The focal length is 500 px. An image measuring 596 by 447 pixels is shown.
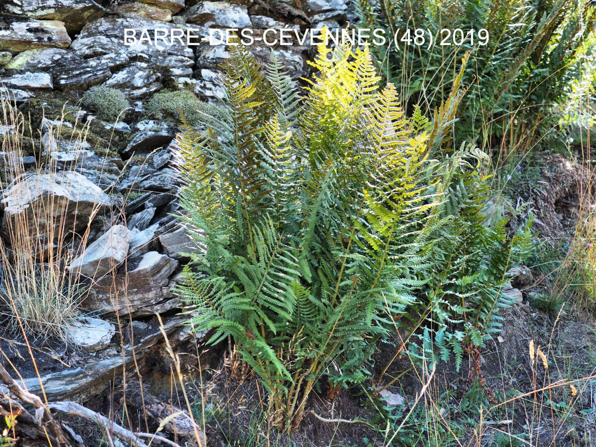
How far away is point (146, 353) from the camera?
2.39m

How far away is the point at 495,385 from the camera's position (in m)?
2.74

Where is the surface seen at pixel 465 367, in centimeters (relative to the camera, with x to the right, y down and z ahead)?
(92, 80, 275)

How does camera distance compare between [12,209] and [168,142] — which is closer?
[12,209]

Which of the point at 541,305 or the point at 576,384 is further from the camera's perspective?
the point at 541,305

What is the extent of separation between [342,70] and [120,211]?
1.54 metres

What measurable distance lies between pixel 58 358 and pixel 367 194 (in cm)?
153

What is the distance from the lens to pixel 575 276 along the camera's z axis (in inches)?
131

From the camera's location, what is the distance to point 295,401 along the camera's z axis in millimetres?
2096

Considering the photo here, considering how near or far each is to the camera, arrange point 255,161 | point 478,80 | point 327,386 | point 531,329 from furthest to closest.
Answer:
point 478,80
point 531,329
point 327,386
point 255,161

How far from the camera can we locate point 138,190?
9.81 ft

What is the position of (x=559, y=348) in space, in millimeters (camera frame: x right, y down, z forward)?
(1583, 760, 3029)

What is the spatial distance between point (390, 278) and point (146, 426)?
49.0 inches

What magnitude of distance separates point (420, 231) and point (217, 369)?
122 cm

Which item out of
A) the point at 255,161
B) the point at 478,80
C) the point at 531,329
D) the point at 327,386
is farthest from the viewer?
the point at 478,80

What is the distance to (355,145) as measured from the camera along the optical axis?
81.4 inches

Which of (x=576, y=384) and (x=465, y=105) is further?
(x=465, y=105)

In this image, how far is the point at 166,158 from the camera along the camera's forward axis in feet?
10.2

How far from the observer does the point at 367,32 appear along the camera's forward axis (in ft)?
13.2

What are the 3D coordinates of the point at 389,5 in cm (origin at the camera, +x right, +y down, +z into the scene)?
(73, -175, 400)

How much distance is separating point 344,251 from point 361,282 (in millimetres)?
137

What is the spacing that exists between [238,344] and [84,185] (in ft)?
4.27

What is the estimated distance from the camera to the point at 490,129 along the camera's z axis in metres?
3.86
